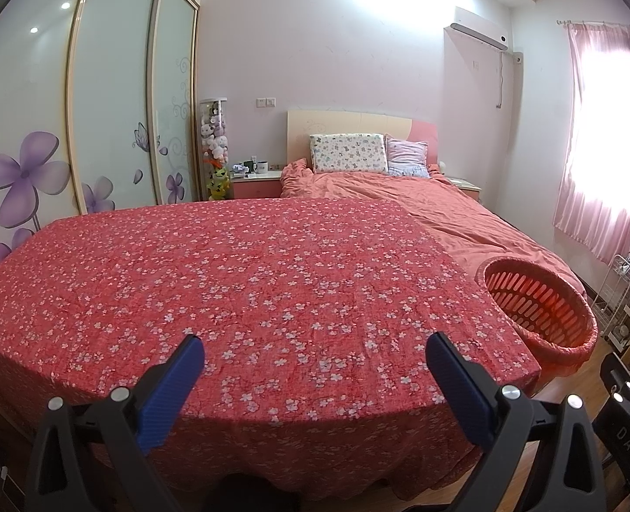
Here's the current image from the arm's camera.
- floral-covered counter visible: yes
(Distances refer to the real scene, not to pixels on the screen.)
- distance between the spot at pixel (337,66) and the spot at pixel (443,211): 1.6m
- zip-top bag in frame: no
